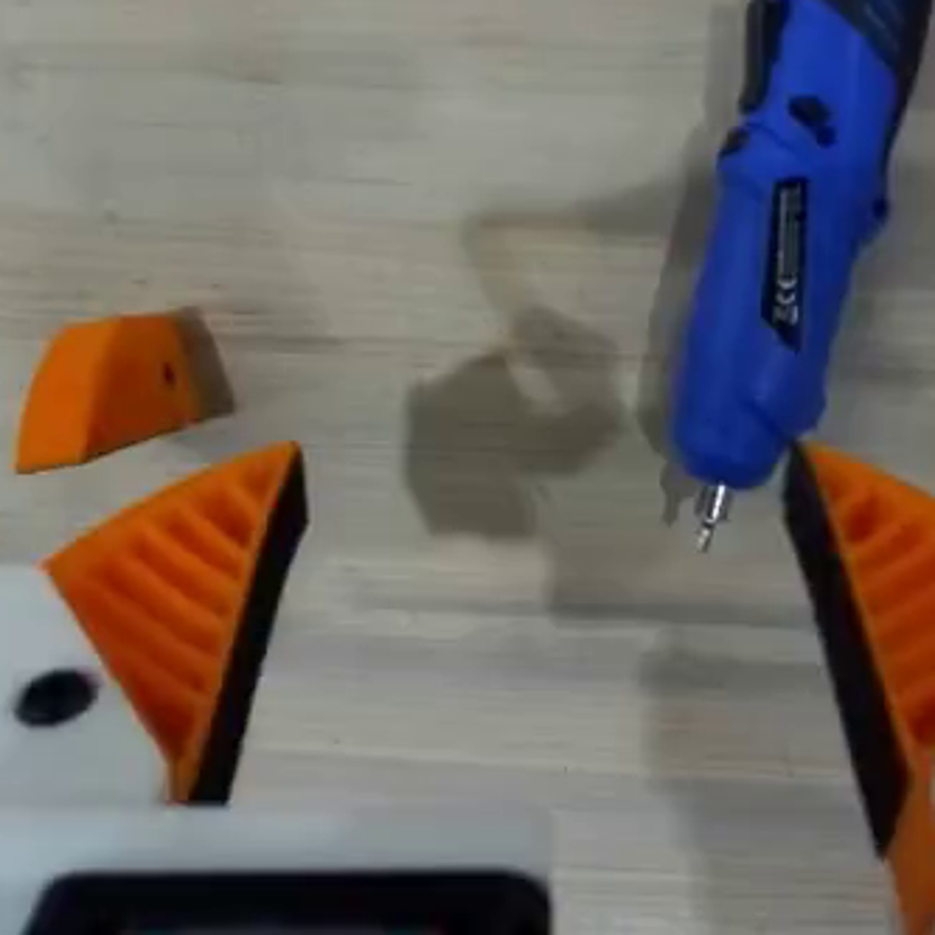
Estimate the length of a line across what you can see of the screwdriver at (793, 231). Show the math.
True span ≈ 4.7 cm
Endpoints: (715, 216), (863, 246)
Span in pixels = √((863 - 715)² + (246 - 216)²) = 151 px
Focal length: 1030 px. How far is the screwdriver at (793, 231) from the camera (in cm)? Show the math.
Distance from the camera = focal length · true span / span in pixels = 1030 · 4.7 / 151 = 32.1 cm
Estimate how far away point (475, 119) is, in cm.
34.8
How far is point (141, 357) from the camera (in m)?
0.32
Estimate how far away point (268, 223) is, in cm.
35.5
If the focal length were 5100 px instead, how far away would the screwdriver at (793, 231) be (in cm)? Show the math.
Distance from the camera = focal length · true span / span in pixels = 5100 · 4.7 / 151 = 158.7 cm
